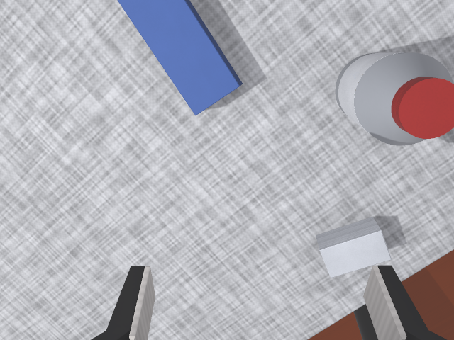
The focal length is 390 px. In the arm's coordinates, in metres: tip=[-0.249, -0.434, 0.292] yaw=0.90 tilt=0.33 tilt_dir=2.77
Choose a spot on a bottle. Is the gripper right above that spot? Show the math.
Bottle: at (397, 96)
Going straight down, the gripper lands at: (265, 139)
Error right in the picture ~ 0.067 m
Error up in the picture ~ 0.047 m
Picture right, in the arm's axes = (cos(yaw), sin(yaw)) = (cos(0.90), sin(0.90)) = (0.622, 0.783)
Picture up, in the arm's axes = (-sin(yaw), cos(yaw)) = (-0.783, 0.622)
Move = error right * picture right + error up * picture up = 0.067 * (0.622, 0.783) + 0.047 * (-0.783, 0.622) = (0.005, 0.082) m
Target = tip + move = (-0.249, -0.434) + (0.005, 0.082) = (-0.244, -0.352) m
Distance to move = sqrt(0.005**2 + 0.082**2) = 0.082 m
Lined up (within 0.02 m)? 0.082 >= 0.02, so no
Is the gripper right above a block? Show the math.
Block: at (184, 49)
Going straight down, the gripper lands at: (265, 139)
Error right in the picture ~ -0.061 m
Error up in the picture ~ 0.072 m
Picture right, in the arm's axes = (cos(yaw), sin(yaw)) = (cos(0.90), sin(0.90)) = (0.622, 0.783)
Picture up, in the arm's axes = (-sin(yaw), cos(yaw)) = (-0.783, 0.622)
Move = error right * picture right + error up * picture up = -0.061 * (0.622, 0.783) + 0.072 * (-0.783, 0.622) = (-0.094, -0.003) m
Target = tip + move = (-0.249, -0.434) + (-0.094, -0.003) = (-0.343, -0.437) m
Distance to move = sqrt((-0.094)**2 + (-0.003)**2) = 0.094 m
Lined up (within 0.02 m)? 0.094 >= 0.02, so no
